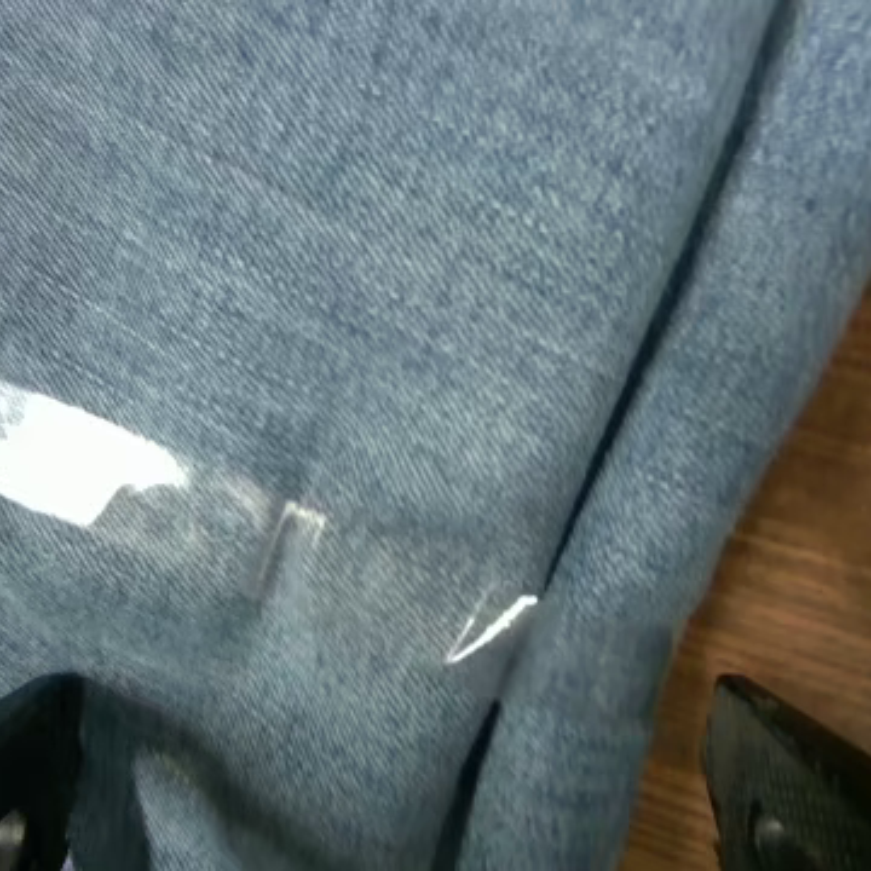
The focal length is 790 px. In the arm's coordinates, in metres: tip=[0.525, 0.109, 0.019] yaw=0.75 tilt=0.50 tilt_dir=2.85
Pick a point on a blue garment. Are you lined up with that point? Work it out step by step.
Blue garment: at (281, 245)
Spot straight below the gripper: (391, 715)
Offset right in the picture ≈ -0.012 m
Offset up in the picture ≈ 0.055 m
Picture right, in the arm's axes = (cos(yaw), sin(yaw)) = (cos(0.75), sin(0.75)) = (0.732, 0.682)
Picture up, in the arm's axes = (-sin(yaw), cos(yaw)) = (-0.682, 0.732)
Move = offset right · picture right + offset up · picture up = -0.012 · (0.732, 0.682) + 0.055 · (-0.682, 0.732) = (-0.046, 0.032) m
New position = tip + move = (0.525, 0.109) + (-0.046, 0.032) = (0.479, 0.141) m
Distance to move = √((-0.046)² + 0.032²) = 0.056 m
Lined up (within 0.02 m)? 0.056 ≥ 0.02, so no
